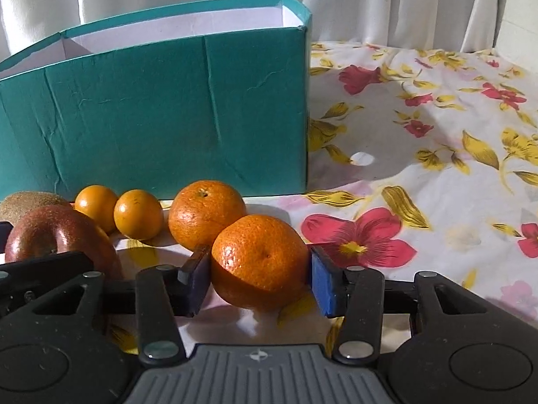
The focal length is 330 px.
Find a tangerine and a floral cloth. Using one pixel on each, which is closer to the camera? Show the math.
Tangerine: at (259, 261), depth ≈ 12.2 cm
Floral cloth: at (454, 159), depth ≈ 24.3 cm
Compare the depths: 12.2 < 24.3
Answer: tangerine
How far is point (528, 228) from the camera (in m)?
0.174
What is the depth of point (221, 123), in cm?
19.2
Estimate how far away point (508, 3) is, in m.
0.423
